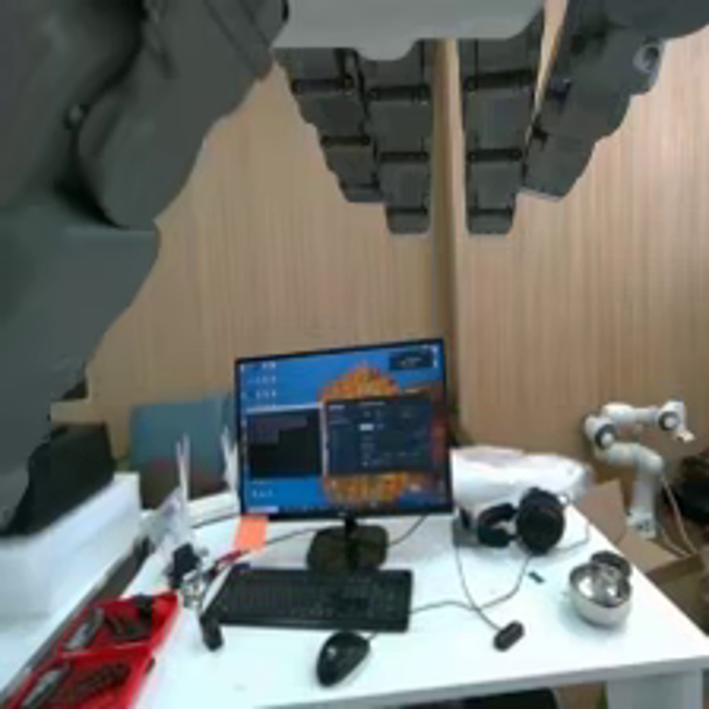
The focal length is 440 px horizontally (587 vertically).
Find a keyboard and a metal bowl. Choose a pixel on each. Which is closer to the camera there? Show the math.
Keyboard: at (311, 599), depth ≈ 93.1 cm
Metal bowl: at (602, 587), depth ≈ 82.1 cm
Comparison: 82.1 < 93.1
Answer: metal bowl
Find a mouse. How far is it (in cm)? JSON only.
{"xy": [343, 656], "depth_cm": 76.1}
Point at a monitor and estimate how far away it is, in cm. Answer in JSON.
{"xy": [340, 428], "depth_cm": 109.5}
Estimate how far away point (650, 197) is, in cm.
260.0
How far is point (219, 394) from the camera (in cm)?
265.3
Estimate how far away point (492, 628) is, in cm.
82.4
